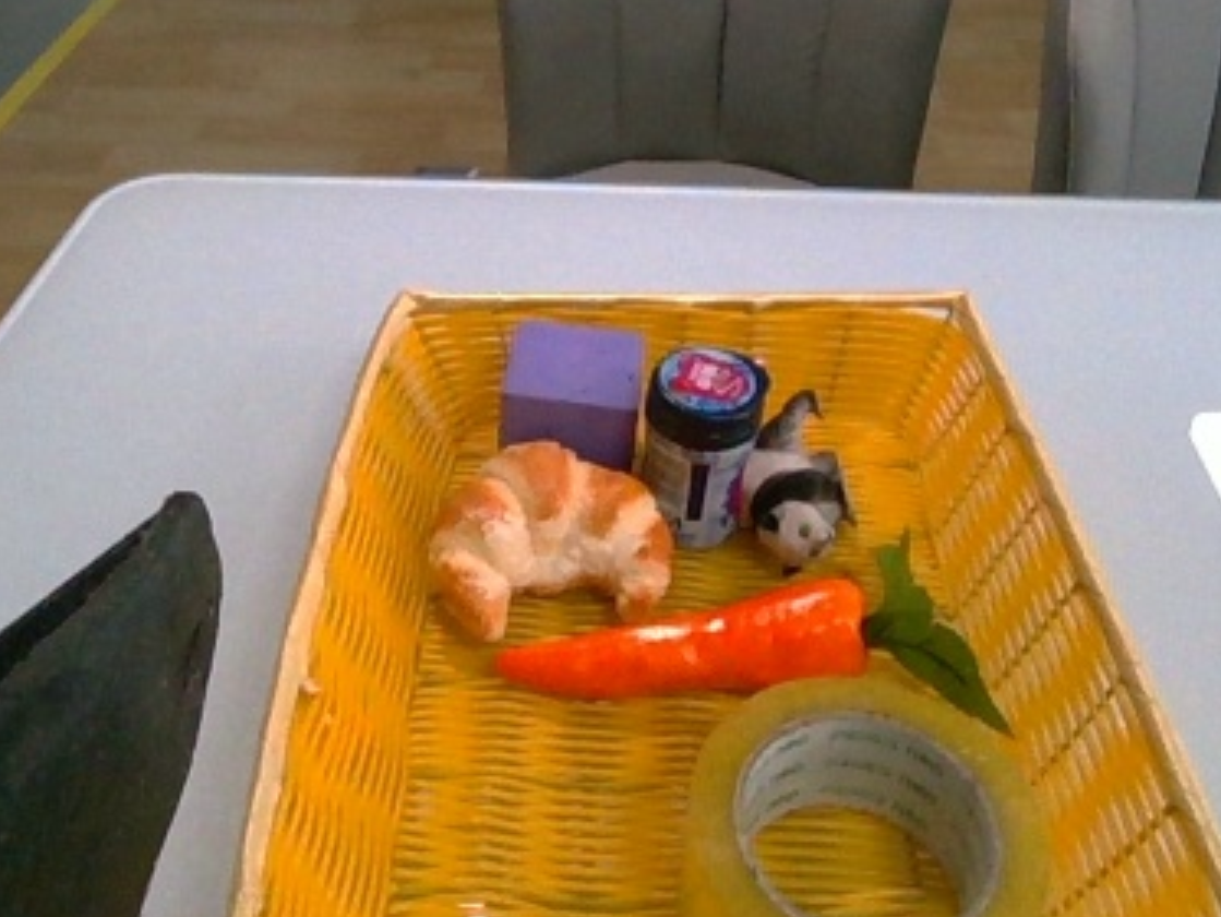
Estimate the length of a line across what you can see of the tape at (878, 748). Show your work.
Actual size ≈ 10.8 cm
Edge pixels: (685, 861), (1045, 861)
Size in pixels = 1045 − 685 = 360 px
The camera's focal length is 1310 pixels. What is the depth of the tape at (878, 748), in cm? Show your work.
Distance from the camera = focal length × actual size / size in pixels = 1310 × 10.8 / 360 = 39.3 cm
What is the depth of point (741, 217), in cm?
84.0
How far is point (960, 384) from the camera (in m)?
0.596
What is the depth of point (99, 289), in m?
0.761
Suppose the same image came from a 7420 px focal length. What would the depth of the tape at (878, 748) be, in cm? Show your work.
Distance from the camera = focal length × actual size / size in pixels = 7420 × 10.8 / 360 = 222.6 cm
